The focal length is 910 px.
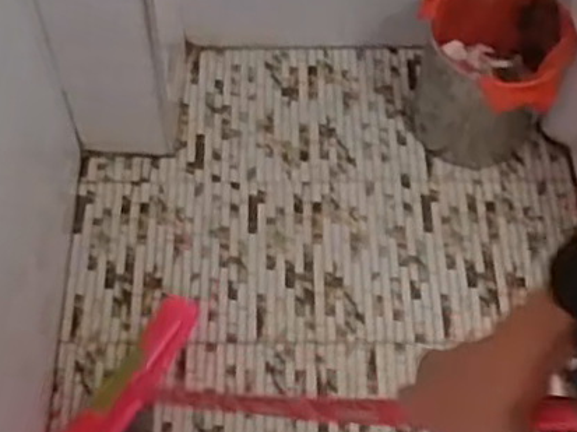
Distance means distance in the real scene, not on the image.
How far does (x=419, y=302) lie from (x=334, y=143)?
33.9 cm

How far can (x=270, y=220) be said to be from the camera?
158.6 cm

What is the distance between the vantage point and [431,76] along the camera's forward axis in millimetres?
1708

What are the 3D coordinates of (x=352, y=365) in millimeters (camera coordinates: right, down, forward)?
(102, 238, 1469)

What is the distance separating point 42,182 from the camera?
1575mm

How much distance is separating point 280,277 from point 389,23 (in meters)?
0.559

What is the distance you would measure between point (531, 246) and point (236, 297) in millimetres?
509

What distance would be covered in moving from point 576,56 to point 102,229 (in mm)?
834

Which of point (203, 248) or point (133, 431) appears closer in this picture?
point (133, 431)

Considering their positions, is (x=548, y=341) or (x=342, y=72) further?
(x=342, y=72)

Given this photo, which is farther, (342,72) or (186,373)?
(342,72)

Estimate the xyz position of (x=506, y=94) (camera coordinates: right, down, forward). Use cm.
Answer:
(33.5, -18.7, 141.7)

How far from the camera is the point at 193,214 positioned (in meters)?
1.590

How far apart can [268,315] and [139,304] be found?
0.709 feet

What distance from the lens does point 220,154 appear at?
5.407 ft

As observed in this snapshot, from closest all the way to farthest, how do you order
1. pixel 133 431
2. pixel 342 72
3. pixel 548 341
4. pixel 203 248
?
pixel 548 341
pixel 133 431
pixel 203 248
pixel 342 72

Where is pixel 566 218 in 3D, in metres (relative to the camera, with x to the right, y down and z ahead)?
(0.488, 0.005, 1.627)

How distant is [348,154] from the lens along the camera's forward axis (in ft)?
5.465

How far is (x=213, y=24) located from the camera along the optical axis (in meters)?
1.709

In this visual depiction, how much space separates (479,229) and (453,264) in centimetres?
8.2

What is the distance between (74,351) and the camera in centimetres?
146.5

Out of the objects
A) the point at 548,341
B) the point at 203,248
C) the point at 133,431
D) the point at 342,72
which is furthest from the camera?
the point at 342,72

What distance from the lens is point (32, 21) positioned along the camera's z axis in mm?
1356
